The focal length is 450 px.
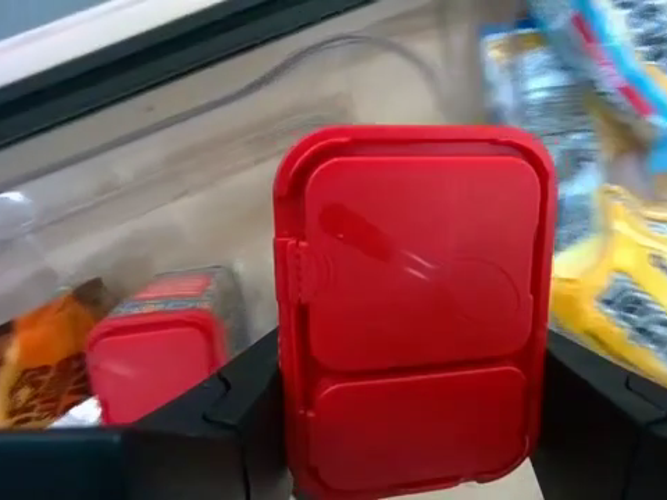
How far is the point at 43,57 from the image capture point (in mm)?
218

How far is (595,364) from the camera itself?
74 mm

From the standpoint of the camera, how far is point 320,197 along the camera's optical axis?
68 millimetres

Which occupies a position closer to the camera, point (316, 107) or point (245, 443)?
point (245, 443)

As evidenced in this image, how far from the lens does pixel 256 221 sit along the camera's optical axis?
246 millimetres

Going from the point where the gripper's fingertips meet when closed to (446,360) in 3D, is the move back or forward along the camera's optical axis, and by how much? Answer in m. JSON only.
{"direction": "back", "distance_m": 0.034}

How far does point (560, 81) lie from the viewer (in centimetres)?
20.1

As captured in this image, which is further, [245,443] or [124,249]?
[124,249]

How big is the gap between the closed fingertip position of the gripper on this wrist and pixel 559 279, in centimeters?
8.3

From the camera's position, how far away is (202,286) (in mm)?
206

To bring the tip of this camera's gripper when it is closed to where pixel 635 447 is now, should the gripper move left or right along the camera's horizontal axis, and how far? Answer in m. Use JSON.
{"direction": "right", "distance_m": 0.021}

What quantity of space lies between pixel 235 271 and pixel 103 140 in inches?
3.59

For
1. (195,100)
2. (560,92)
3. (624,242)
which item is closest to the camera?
(624,242)

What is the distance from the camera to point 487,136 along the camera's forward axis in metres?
0.070

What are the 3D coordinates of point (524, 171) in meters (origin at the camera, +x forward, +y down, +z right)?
(0.070, -0.013, 0.031)

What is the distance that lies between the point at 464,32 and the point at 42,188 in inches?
9.09

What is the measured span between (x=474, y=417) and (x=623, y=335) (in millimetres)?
128

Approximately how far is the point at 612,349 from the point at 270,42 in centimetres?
21.2

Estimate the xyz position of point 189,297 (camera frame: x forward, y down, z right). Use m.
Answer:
(0.187, 0.019, -0.058)

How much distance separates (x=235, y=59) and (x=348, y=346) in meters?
0.199

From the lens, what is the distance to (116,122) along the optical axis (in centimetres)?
23.0

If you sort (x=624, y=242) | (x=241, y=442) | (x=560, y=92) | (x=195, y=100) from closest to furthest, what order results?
1. (x=241, y=442)
2. (x=624, y=242)
3. (x=560, y=92)
4. (x=195, y=100)

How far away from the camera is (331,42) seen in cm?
23.3

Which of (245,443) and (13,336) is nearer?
(245,443)

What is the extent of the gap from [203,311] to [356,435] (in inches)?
4.39

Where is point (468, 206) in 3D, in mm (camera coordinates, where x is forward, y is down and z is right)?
(70, -7, 22)

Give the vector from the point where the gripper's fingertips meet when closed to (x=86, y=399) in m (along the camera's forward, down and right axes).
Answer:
(0.068, 0.036, -0.112)
